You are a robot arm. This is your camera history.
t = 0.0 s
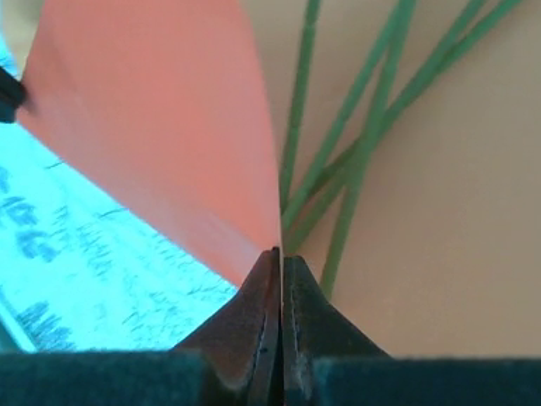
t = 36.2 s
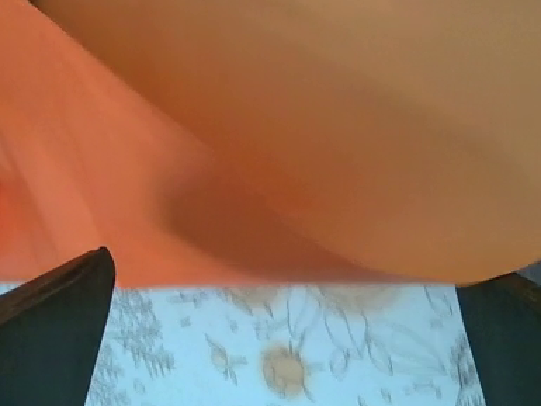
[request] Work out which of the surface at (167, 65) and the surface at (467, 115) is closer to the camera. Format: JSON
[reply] {"answer": "surface at (467, 115)"}
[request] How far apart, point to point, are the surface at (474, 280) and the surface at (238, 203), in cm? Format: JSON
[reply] {"answer_cm": 7.2}
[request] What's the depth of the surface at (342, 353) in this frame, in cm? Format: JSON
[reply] {"answer_cm": 18.1}
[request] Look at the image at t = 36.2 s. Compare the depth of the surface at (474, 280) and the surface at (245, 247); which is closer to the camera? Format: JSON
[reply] {"answer": "surface at (474, 280)"}
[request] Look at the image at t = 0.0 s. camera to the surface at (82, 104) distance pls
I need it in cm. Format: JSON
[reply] {"answer_cm": 24.4}
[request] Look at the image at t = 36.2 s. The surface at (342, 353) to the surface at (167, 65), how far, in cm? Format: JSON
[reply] {"answer_cm": 11.4}
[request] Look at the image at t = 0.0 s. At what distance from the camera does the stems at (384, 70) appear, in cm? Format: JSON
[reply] {"answer_cm": 22.7}
